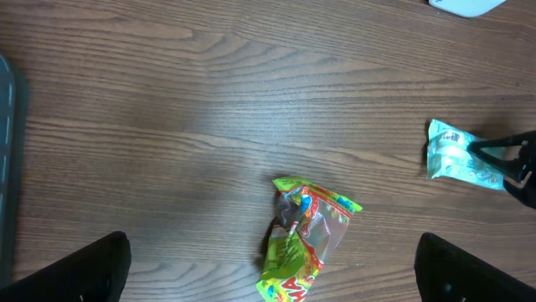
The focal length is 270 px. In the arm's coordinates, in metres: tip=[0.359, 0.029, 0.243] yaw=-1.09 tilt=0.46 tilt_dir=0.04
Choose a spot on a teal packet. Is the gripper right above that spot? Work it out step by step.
Teal packet: at (450, 163)
Going straight down, the gripper lands at: (226, 170)
Error right in the picture ~ 0.310 m
Error up in the picture ~ 0.010 m
Picture right, in the arm's axes = (cos(yaw), sin(yaw)) = (cos(-1.09), sin(-1.09)) = (0.462, -0.887)
Picture up, in the arm's axes = (-sin(yaw), cos(yaw)) = (0.887, 0.462)
Move = error right * picture right + error up * picture up = 0.310 * (0.462, -0.887) + 0.010 * (0.887, 0.462) = (0.152, -0.270) m
Goal = tip + move = (0.359, 0.029) + (0.152, -0.270) = (0.511, -0.241) m
Length of the move = sqrt(0.152**2 + (-0.270)**2) = 0.310 m
Lined up (within 0.02 m)? 0.310 >= 0.02, so no
